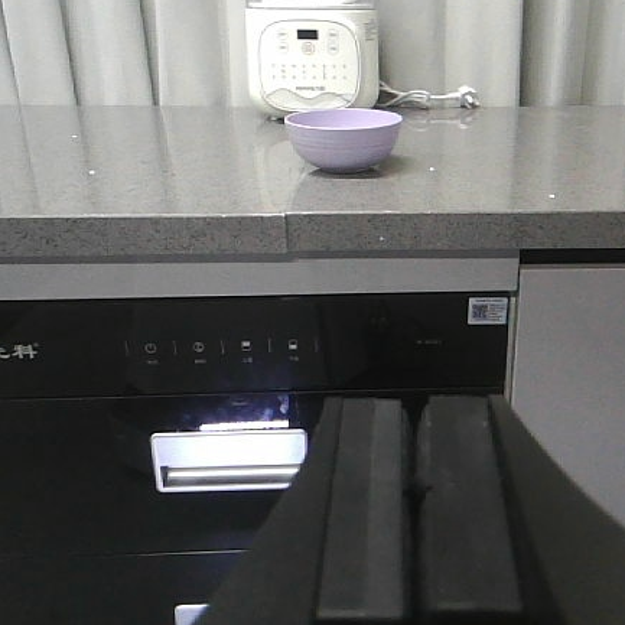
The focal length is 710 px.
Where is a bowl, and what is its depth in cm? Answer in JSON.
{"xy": [351, 139], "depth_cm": 76.1}
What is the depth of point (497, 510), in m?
0.086
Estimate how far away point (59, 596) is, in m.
0.826
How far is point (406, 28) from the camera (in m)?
1.236
